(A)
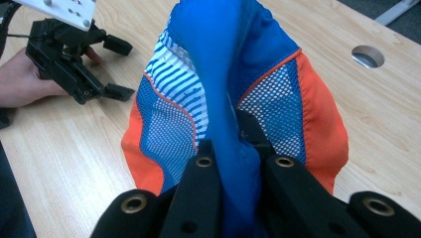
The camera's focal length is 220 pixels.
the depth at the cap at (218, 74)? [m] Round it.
0.08
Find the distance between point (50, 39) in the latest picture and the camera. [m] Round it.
0.25
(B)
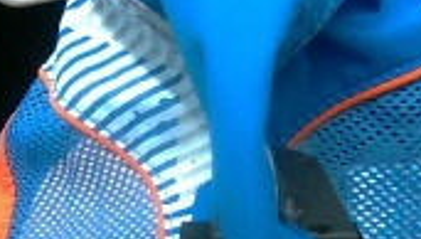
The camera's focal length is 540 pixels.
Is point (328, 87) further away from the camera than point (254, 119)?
Yes.
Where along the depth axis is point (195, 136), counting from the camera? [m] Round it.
0.13
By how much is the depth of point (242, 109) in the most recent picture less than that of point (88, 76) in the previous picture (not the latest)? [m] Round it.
0.20
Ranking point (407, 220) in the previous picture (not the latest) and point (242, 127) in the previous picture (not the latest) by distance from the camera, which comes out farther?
point (242, 127) in the previous picture (not the latest)
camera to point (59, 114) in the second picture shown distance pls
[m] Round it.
0.14
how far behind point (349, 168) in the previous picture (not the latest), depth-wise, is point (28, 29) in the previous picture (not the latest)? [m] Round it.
0.14
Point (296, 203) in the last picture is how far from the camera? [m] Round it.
0.09
